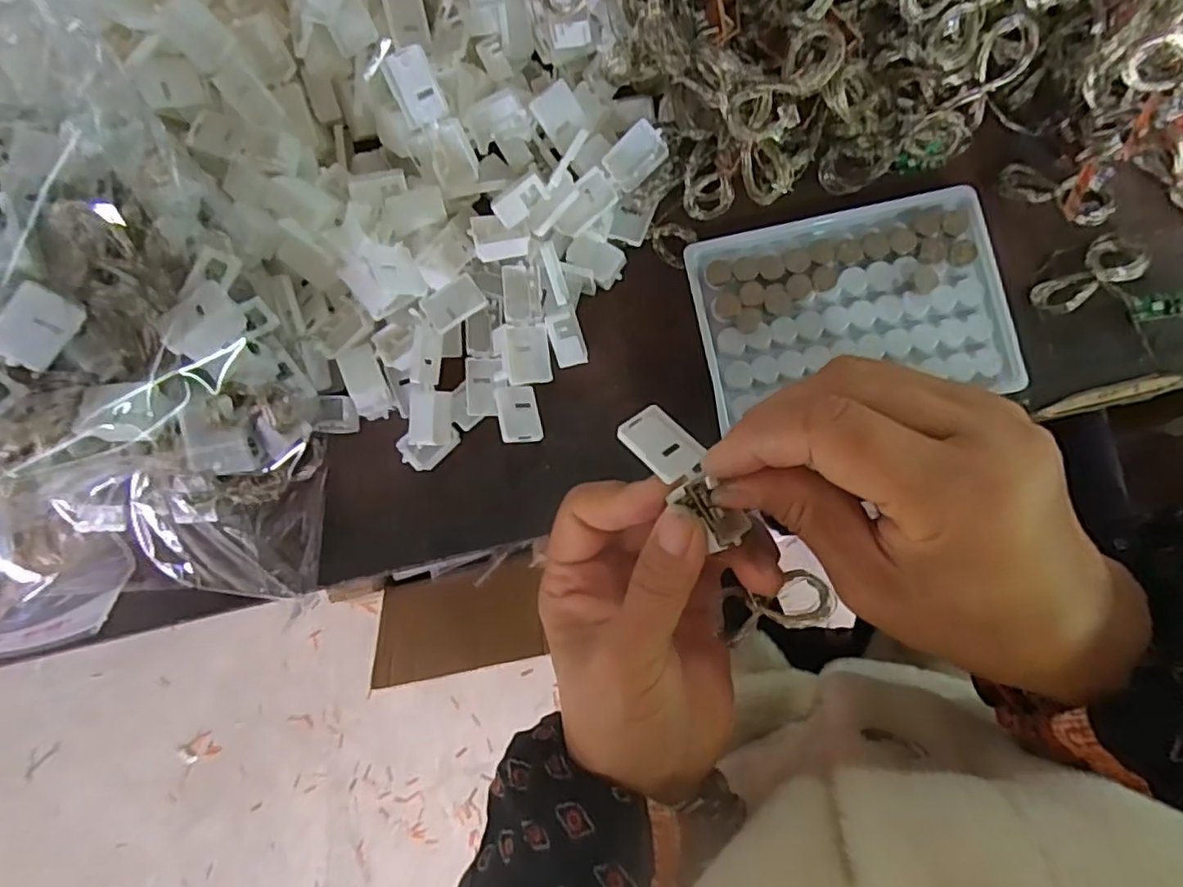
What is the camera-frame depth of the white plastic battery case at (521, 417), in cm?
29.8
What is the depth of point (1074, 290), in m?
0.27
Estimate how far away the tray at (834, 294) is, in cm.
28.6
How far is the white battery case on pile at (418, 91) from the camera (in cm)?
26.3
